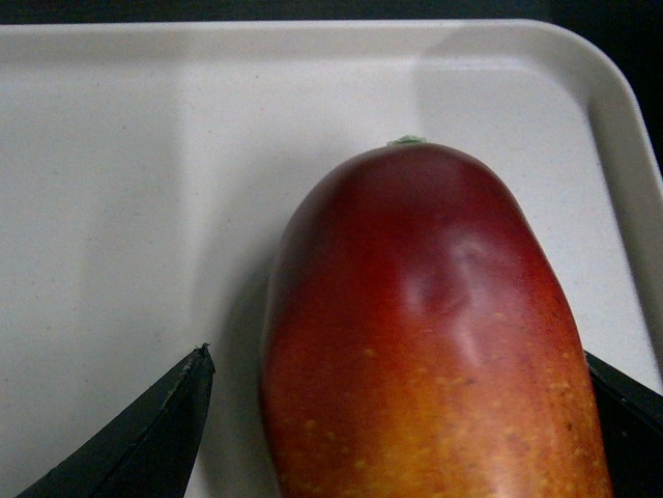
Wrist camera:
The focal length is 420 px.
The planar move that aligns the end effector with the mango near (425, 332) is zero inches right and one inch up.
